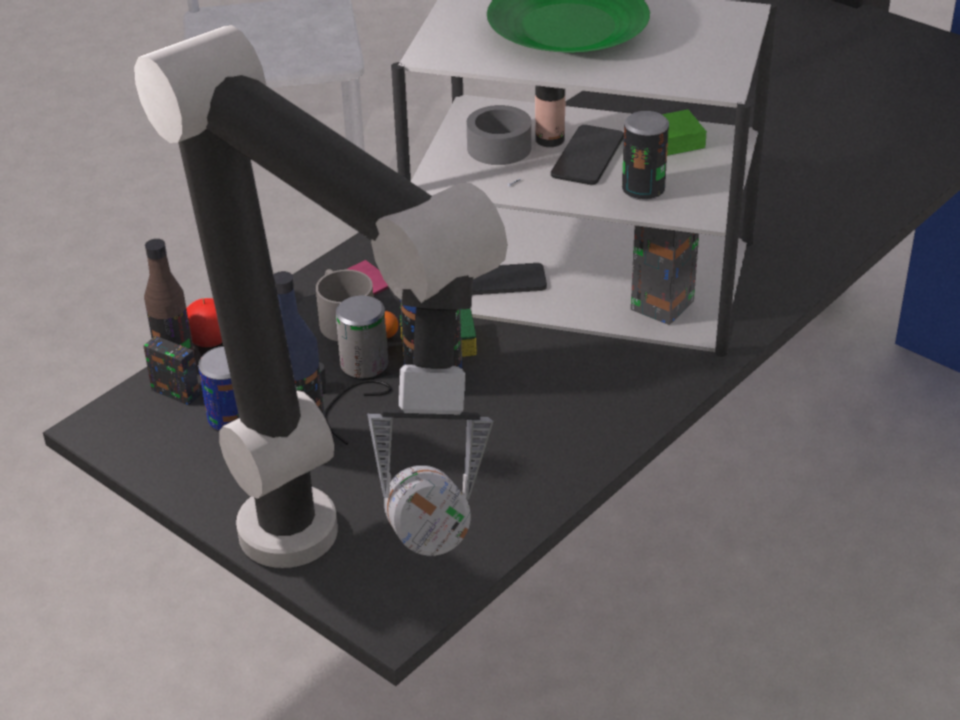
depth from camera for the can seen at [645, 155]

~2.43 m

the depth at the bottle seen at [549, 116]?

~2.57 m

The phone seen at [587, 154]: less than 2 m from camera? Reply YES or NO.

NO

Is the jar seen at [427, 510] more distant from the camera than 3 m? Reply YES or NO.

NO

Would you say the surface at [819, 551] is behind the surface at [168, 161], depth-wise, from the camera's view? Reply YES or NO.

NO

How far off is the surface at [345, 350] from whoever took this picture?

~2.49 m

